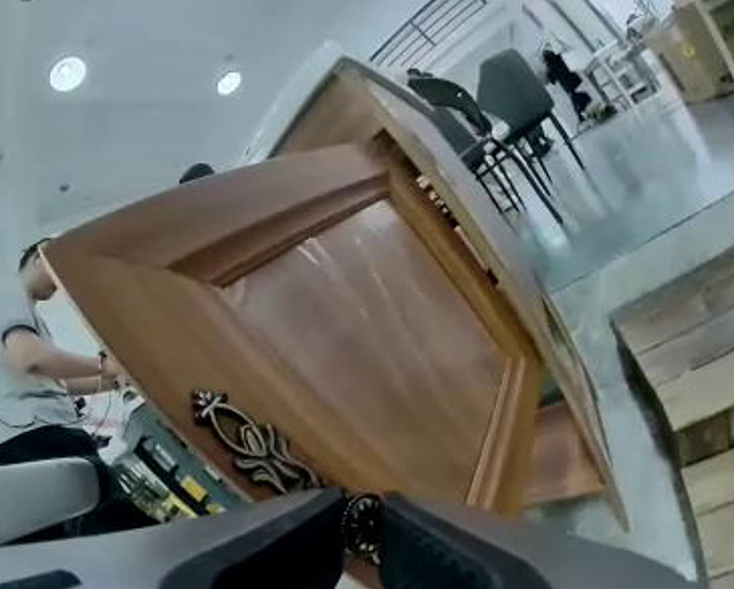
the depth at the spot at <601, 307>? Tell me briefly.
58 cm or so.

How far is the spot at <111, 190> from where the picture was taken? Tell me briefly.
Estimated at 546 cm.

I wonder if the spot at <134, 113> is further away from the camera than the spot at <620, 460>.
Yes

which one is more distant the spot at <190, 118> or the spot at <630, 398>
Tell me briefly.
It's the spot at <190, 118>.

Give me the range from the camera to the spot at <462, 75>. Tell me briefly.
Estimated at 520 cm.

Between the spot at <134, 113> and the spot at <620, 460>, what's the distance? Tell me briefly.
About 727 cm, straight-line.

how far between the spot at <111, 190> and the spot at <630, 398>
Tell me briefly.
Roughly 827 cm.

